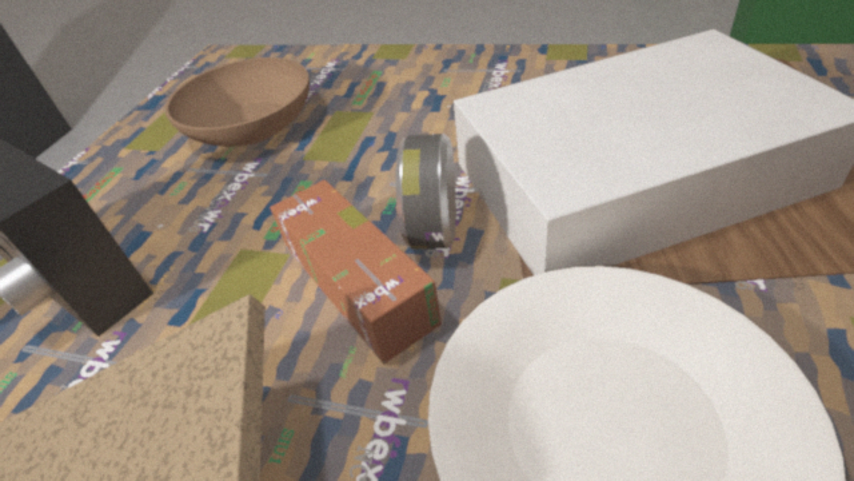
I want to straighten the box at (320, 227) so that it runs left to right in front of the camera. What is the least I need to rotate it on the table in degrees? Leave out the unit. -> 53
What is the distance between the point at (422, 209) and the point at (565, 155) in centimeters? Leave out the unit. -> 10.7
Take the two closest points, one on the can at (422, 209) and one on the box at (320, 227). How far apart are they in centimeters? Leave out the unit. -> 1.3
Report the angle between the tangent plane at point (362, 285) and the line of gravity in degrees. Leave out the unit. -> 90
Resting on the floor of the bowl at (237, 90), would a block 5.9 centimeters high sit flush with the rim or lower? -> no
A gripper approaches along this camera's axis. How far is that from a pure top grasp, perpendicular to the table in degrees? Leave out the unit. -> 46
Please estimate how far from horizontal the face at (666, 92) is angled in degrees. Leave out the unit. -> 0
